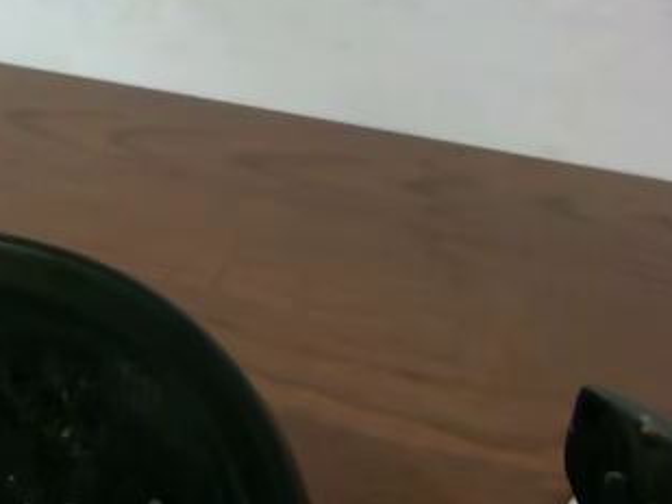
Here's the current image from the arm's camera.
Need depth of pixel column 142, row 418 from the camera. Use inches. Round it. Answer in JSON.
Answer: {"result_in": 12}
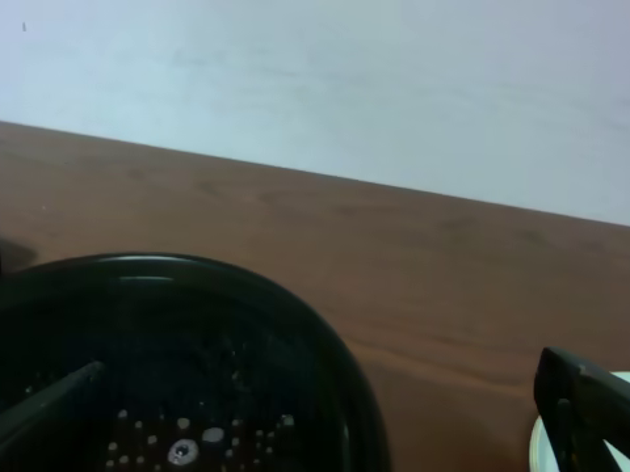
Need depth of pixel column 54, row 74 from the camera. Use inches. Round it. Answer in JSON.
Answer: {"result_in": 27}
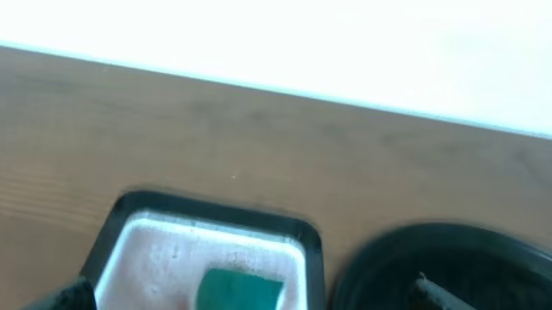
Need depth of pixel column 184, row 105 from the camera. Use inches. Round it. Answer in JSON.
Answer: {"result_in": 22}
